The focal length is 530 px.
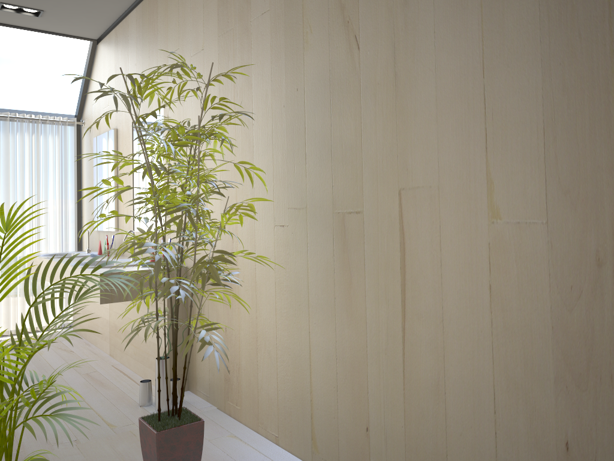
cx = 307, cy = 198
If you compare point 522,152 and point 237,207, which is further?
point 237,207

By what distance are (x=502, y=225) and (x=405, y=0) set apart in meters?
0.87

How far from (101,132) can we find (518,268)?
4257 millimetres

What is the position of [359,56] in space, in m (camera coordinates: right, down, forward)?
(0.20, -0.55, 2.06)

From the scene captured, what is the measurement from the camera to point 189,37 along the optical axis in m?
3.33

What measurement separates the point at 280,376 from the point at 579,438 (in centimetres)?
141

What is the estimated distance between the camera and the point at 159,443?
2026mm

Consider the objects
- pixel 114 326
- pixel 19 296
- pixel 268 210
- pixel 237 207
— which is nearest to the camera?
pixel 237 207

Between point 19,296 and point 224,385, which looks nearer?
point 224,385

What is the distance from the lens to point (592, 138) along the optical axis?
1.35 m

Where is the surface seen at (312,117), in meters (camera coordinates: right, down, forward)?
(0.02, -0.35, 2.30)

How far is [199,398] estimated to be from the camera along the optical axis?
3.18 meters

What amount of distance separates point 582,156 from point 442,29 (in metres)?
0.64

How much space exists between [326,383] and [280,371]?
345mm

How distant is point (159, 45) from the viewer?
373 cm

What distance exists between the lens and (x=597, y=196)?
4.39 ft

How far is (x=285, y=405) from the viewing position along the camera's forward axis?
246 cm

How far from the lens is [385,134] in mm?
1942

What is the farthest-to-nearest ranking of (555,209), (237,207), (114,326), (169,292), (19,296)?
(19,296), (114,326), (237,207), (169,292), (555,209)

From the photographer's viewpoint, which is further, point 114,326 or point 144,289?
point 114,326

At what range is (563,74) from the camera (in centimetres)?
141

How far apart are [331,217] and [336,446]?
3.06ft

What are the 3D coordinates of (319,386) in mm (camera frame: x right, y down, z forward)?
(52, 799, 2255)
